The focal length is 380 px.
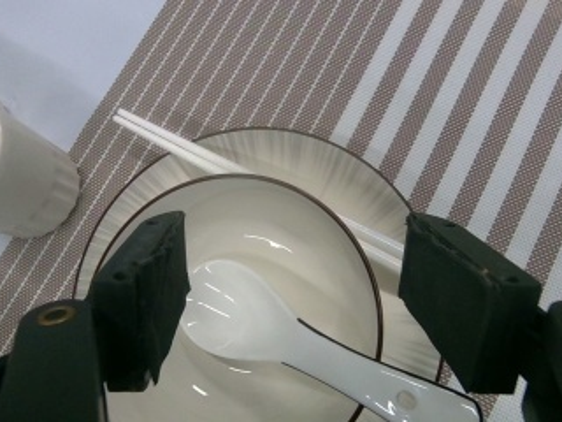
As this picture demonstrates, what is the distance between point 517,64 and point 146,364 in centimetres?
26.0

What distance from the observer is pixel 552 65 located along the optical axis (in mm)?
232

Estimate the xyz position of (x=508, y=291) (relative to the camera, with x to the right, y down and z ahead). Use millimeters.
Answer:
(39, 14, 68)

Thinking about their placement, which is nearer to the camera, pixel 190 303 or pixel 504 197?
pixel 190 303

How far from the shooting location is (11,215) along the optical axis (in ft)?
0.640

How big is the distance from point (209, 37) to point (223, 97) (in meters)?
0.048

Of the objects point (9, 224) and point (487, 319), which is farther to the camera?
point (9, 224)

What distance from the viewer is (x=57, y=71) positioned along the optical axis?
0.264 meters

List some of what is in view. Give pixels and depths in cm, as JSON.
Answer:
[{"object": "white spoon", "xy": [283, 338], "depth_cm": 15.7}, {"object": "striped mat", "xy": [457, 104], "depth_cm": 23.2}, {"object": "small bowl", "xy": [274, 264], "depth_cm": 19.2}, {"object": "ribbed plate", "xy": [309, 153], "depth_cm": 20.7}]

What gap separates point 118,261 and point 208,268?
0.115m

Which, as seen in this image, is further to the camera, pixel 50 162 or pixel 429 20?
pixel 429 20

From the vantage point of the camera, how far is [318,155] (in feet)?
0.672

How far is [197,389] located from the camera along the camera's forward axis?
0.650 ft

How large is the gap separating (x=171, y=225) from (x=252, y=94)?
17.6cm

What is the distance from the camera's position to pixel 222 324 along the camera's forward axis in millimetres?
179

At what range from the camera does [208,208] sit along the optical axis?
0.167 meters

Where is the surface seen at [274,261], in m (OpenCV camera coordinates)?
(-0.003, 0.025, 0.191)

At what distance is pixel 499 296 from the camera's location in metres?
0.068
